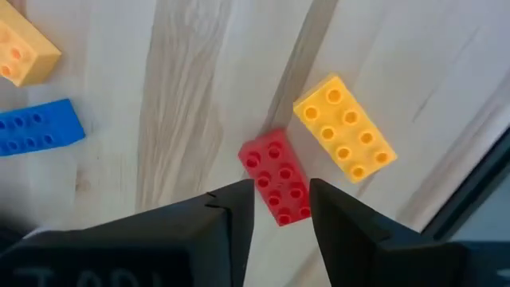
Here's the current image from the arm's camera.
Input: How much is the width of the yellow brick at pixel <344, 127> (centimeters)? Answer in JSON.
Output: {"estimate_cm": 3.4}
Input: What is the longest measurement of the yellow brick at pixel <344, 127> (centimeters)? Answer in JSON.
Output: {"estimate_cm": 7.1}
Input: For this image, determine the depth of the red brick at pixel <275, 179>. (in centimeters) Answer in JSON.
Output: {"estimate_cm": 17.5}
